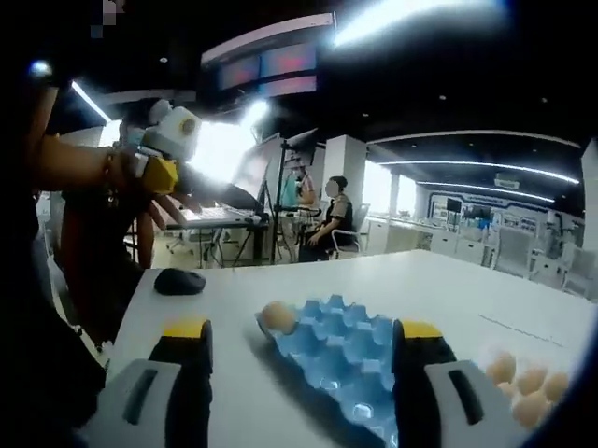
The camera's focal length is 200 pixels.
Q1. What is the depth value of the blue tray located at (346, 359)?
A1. About 6.1 in from the camera.

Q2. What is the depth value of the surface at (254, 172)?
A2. About 22.5 in from the camera.

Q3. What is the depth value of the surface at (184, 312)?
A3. About 9.4 in from the camera.

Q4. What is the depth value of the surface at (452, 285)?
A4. About 16.7 in from the camera.

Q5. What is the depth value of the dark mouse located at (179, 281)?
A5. About 11.4 in from the camera.

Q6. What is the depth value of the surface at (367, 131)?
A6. About 146.3 in from the camera.

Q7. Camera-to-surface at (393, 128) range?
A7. About 130.1 in.

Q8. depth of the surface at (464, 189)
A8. It's about 178.1 in away.

